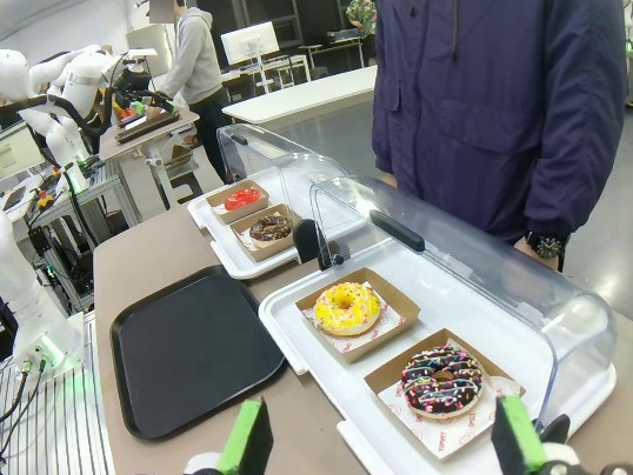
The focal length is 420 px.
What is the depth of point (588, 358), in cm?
35.5
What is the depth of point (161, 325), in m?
0.681
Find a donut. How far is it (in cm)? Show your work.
Location: (441, 379)
Edges: (403, 392), (481, 373)
Apparent size = √((481 − 403)² + (392 − 373)²) = 80 px
Real size ≈ 9.0 cm
Distance from the camera = focal length × real size / apparent size = 420 × 9.0 / 80 = 47.2 cm
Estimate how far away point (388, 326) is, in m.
0.588
